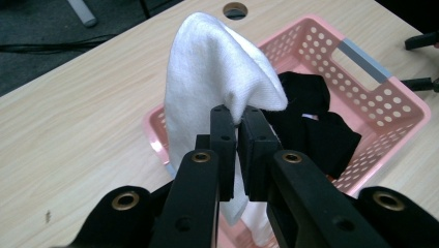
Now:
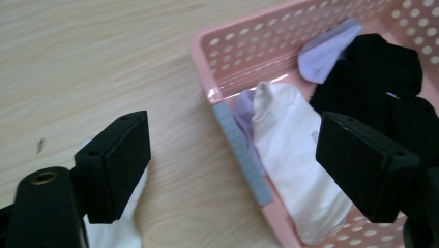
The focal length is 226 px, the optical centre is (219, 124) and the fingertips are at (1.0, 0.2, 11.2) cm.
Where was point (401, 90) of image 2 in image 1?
[315, 110]
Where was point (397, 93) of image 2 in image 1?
[312, 113]
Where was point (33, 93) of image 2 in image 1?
[35, 175]
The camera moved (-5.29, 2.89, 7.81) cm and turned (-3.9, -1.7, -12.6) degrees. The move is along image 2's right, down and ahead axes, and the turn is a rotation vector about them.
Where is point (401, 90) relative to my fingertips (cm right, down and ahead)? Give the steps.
Same point in image 1: (315, 110)
Lens distortion: small
Corrected for the turn = (315, 110) rotated by (3.9, 1.7, 12.6) degrees = (326, 117)
Shift in x = 326 − 401 = -75 px
Pixels from centre = 326 − 219 = 107 px
Depth = (focal length × move right − pixels from centre × move ahead) ÷ shift = (226 × (-5.29) − 107 × 7.81) ÷ (-75) = (-1195.54 − 835.67) ÷ (-75) = -2031.21 ÷ (-75) = 27.1 cm
Right of the camera ≈ 22.1 cm
Down from the camera ≈ -4.1 cm
Offset = (right, down, depth) − fingertips = (22.1, -4.1, 27.1) − (1.0, 0.2, 11.2) = (21.1, -4.3, 15.9) cm
Between the fingers? no
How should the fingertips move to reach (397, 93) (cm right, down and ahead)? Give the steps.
Same point in image 1: (312, 113)
Lens distortion: small
Corrected for the turn = (312, 113) rotated by (3.9, 1.7, 12.6) degrees = (322, 119)
Shift in x = 322 − 397 = -75 px
Pixels from centre = 322 − 219 = 103 px
Depth = (focal length × move right − pixels from centre × move ahead) ÷ shift = (226 × (-5.29) − 103 × 7.81) ÷ (-75) = (-1195.54 − 804.43) ÷ (-75) = -1999.97 ÷ (-75) = 26.7 cm
Right of the camera ≈ 21.3 cm
Down from the camera ≈ -3.7 cm
Offset = (right, down, depth) − fingertips = (21.3, -3.7, 26.7) − (1.0, 0.2, 11.2) = (20.3, -3.9, 15.5) cm
Between the fingers? no
